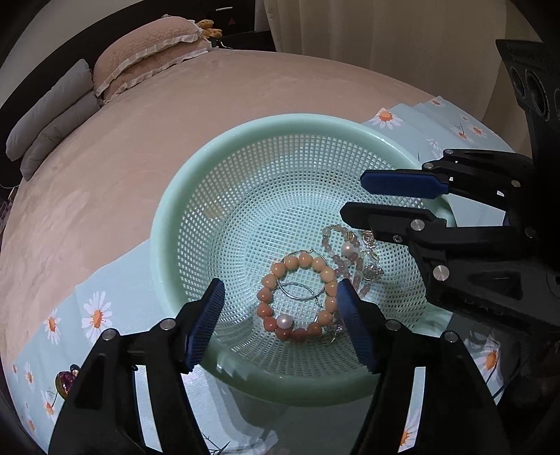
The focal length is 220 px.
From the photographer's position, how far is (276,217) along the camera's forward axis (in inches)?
8.35

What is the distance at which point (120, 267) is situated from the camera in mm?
189

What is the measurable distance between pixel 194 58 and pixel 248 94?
2.697 ft

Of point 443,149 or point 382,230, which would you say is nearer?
point 382,230

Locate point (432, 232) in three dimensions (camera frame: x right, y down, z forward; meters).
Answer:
(0.069, 0.002, 0.079)

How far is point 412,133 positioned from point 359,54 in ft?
3.298

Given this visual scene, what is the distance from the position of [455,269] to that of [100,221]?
367mm

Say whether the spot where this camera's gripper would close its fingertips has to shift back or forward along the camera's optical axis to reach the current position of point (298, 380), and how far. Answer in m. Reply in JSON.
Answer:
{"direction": "back", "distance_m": 0.047}

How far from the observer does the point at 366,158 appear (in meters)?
0.181

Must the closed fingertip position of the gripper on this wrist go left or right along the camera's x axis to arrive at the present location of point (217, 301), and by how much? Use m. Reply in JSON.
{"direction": "left", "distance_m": 0.032}

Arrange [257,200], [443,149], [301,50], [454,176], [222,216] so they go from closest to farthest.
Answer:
[454,176], [222,216], [257,200], [443,149], [301,50]

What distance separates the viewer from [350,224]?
0.127 m

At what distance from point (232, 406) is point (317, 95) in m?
0.478

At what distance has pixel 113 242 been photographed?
21.0 cm

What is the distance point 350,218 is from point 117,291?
230 mm

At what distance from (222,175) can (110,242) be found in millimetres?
179

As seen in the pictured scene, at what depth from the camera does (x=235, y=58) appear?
635 mm

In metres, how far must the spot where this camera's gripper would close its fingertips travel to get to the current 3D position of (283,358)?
0.049

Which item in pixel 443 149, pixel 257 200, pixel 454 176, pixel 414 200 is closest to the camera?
pixel 454 176

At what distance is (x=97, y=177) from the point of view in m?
0.295

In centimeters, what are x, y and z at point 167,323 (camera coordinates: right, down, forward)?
(-4.6, 4.0, 7.4)

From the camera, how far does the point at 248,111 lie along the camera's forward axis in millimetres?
341

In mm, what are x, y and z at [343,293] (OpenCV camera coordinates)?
(33, 33, 103)

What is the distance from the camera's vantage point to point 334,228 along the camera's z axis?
0.667 feet

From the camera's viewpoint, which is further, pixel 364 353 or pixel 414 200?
pixel 414 200

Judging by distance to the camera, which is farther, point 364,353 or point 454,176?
point 454,176

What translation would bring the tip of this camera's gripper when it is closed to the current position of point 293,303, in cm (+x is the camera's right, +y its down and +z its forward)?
(1.3, 2.8, 4.0)
